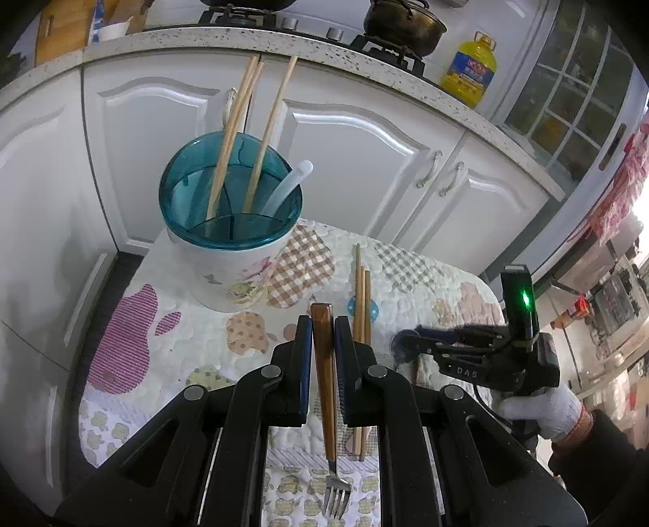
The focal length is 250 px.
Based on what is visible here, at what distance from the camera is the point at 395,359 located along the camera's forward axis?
0.883ft

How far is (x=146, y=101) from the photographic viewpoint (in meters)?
0.339

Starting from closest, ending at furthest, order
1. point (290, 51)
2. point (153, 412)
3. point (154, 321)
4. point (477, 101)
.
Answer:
point (153, 412) → point (154, 321) → point (290, 51) → point (477, 101)

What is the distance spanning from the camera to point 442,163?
19.31 inches

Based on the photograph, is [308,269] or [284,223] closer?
[284,223]

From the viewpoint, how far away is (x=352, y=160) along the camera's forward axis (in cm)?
49.6

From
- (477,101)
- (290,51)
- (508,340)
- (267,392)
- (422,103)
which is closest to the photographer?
(267,392)

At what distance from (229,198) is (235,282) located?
3.63 inches

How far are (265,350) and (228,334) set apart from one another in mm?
41

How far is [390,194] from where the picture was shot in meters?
0.565

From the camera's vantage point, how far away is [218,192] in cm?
21.4

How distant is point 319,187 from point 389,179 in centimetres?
16.2

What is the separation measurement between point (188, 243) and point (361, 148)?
1.408 feet

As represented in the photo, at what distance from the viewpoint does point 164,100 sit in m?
0.348

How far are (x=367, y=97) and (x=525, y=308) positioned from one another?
427 mm

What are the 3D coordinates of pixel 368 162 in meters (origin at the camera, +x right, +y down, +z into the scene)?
(0.101, -0.221, 0.498)

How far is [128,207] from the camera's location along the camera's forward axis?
553mm

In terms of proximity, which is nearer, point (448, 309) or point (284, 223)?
point (284, 223)

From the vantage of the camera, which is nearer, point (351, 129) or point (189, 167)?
point (189, 167)

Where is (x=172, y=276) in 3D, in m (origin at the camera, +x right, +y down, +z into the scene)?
(-0.170, 0.012, 0.249)

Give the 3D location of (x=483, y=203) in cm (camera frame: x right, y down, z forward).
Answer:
(45.1, -17.2, 57.6)

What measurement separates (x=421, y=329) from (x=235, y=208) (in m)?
0.256

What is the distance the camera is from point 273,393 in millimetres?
73
